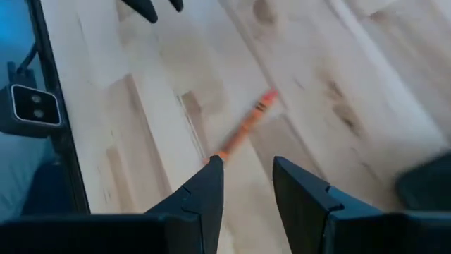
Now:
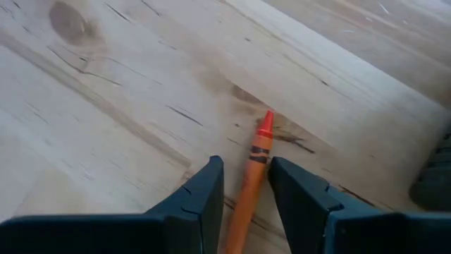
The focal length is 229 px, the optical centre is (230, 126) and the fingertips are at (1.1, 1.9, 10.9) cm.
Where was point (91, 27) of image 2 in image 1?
[272, 18]
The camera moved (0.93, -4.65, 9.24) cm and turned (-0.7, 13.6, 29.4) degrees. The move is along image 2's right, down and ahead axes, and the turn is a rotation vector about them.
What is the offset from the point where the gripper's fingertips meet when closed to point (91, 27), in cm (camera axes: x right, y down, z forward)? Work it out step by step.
Same point in image 1: (272, 18)
Lens distortion: small
Corrected for the turn = (272, 18) rotated by (0.7, -13.6, -29.4) degrees = (159, 20)
Shift in x = 159 − 91 = 68 px
Pixels from centre = 159 − 230 = -71 px
Depth = (focal length × move right − pixels from centre × move ahead) ÷ shift = (229 × 0.93 − (-71) × 9.24) ÷ 68 = (212.97 − (-656.04)) ÷ 68 = 869.01 ÷ 68 = 12.8 cm
Right of the camera = (x − centre x) × depth ÷ focal length = (91 − 230) × 12.8 ÷ 229 = -7.8 cm
Down from the camera = (y − centre y) × depth ÷ focal length = (27 − 126) × 12.8 ÷ 229 = -5.5 cm
Offset = (right, down, depth) − fingertips = (-7.8, -5.5, 12.8) − (1.1, 1.9, 10.9) = (-8.9, -7.4, 1.9) cm
Between the fingers? no
